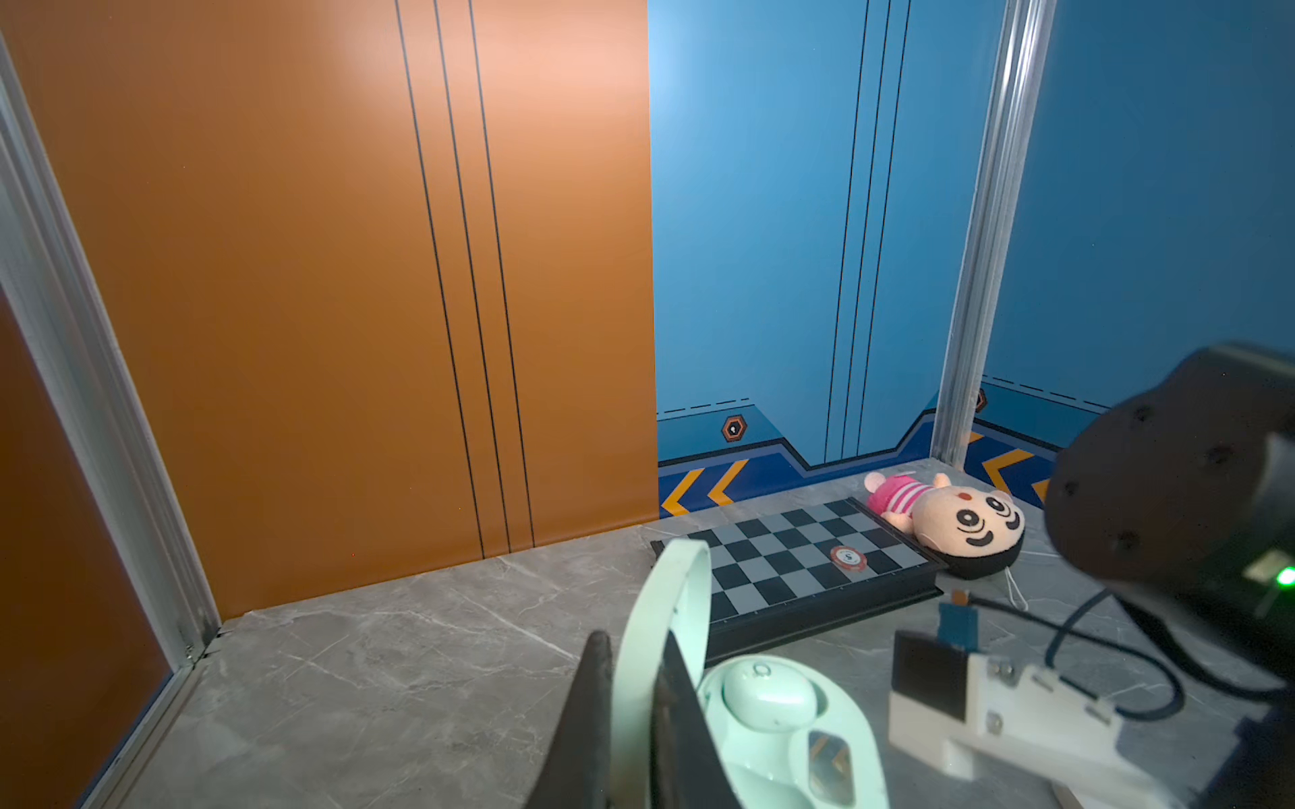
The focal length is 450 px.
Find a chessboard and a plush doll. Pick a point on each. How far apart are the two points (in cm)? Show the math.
Chessboard: pixel (811, 568), depth ~ 53.6 cm
Plush doll: pixel (968, 524), depth ~ 53.7 cm
Difference across the image ~ 19.3 cm
Depth difference = 53.7 - 53.6 = 0.1 cm
Distance = sqrt(difference across the image**2 + depth difference**2) = sqrt(19.3**2 + 0.1**2) = 19.3 cm
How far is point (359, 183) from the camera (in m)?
0.503
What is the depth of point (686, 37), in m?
0.564
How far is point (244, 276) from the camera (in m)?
0.494
